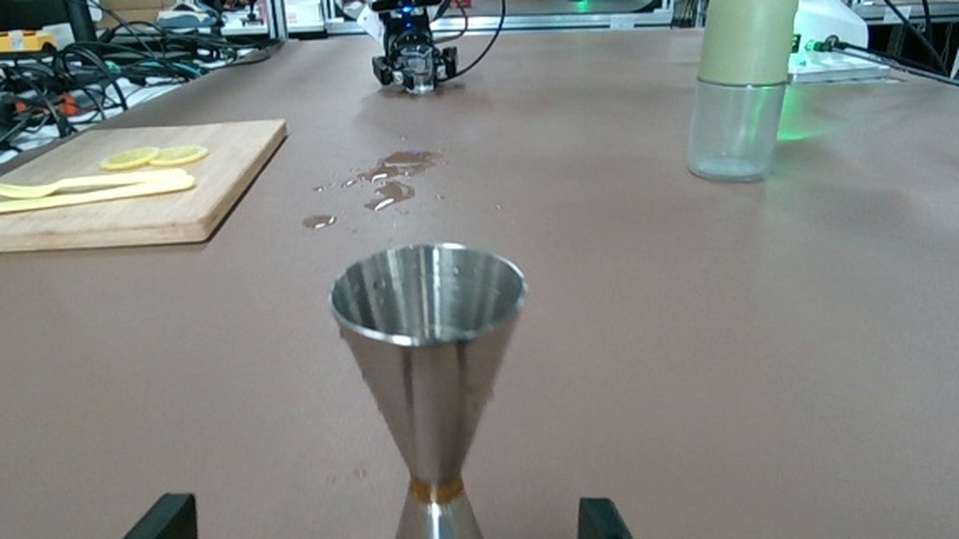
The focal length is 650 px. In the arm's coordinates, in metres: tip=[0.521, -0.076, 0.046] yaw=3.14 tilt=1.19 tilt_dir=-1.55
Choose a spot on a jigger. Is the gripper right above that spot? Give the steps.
Jigger: pixel (429, 458)
Going straight down, the gripper lands at: (390, 507)
Gap right in the image: about 0.011 m
Gap up in the image: about 0.006 m
Image right, in the arm's axes = (cos(yaw), sin(yaw)) = (cos(3.14), sin(3.14)) = (-1.000, 0.002)
Image up, in the arm's axes = (-sin(yaw), cos(yaw)) = (-0.002, -1.000)
Move = gap right * image right + gap up * image up = 0.011 * (-1.000, 0.002) + 0.006 * (-0.002, -1.000) = (-0.011, -0.006) m
Goal = tip + move = (0.521, -0.076) + (-0.011, -0.006) = (0.510, -0.082) m
Distance to move = sqrt((-0.011)^2 + (-0.006)^2) = 0.013 m
Lined up (within 0.02 m)? 0.013 < 0.02, so yes
